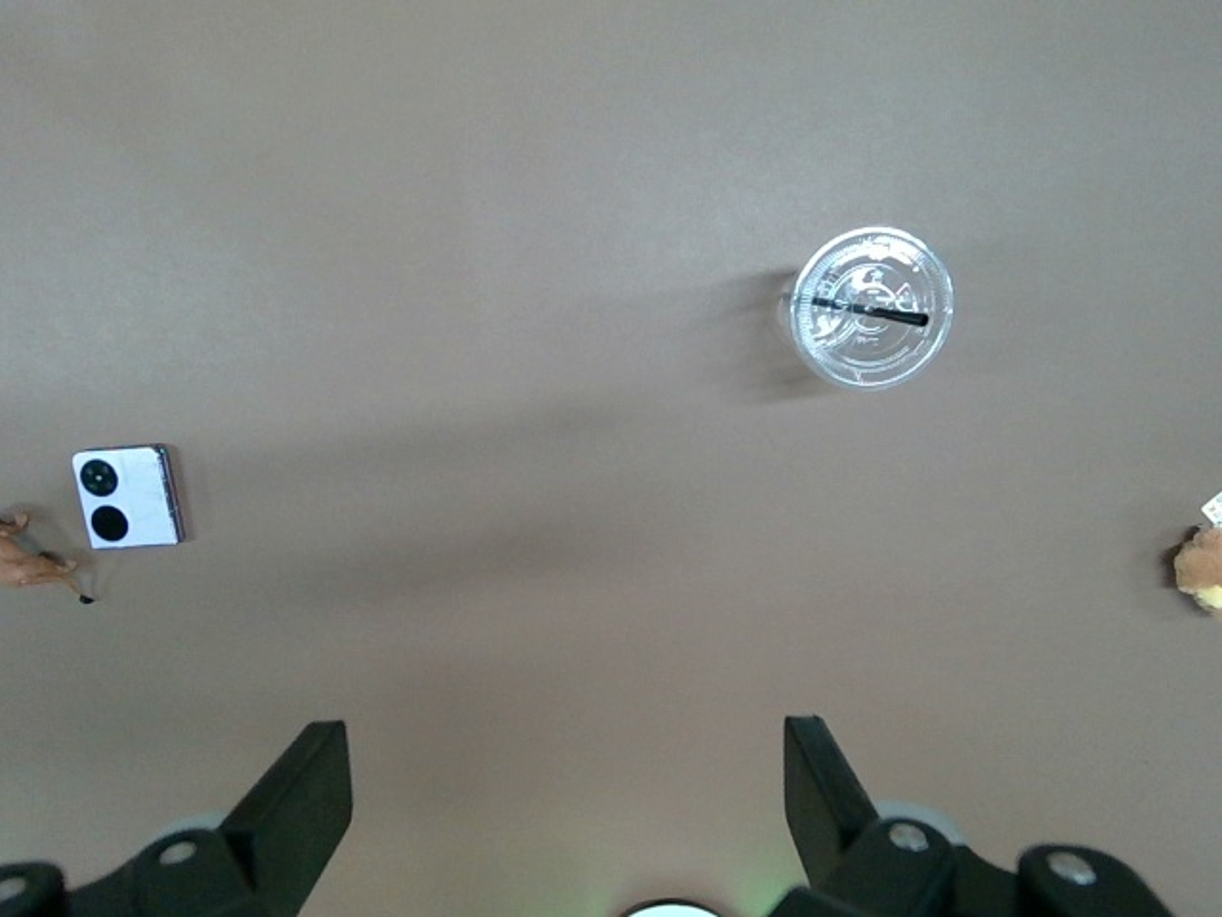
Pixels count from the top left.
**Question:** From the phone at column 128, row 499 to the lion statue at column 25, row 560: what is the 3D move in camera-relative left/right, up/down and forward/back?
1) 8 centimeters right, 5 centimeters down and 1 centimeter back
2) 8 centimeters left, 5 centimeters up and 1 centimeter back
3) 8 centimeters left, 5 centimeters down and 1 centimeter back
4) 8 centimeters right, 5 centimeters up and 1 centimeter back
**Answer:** 3) 8 centimeters left, 5 centimeters down and 1 centimeter back

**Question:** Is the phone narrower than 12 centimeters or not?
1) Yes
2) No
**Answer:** 1) Yes

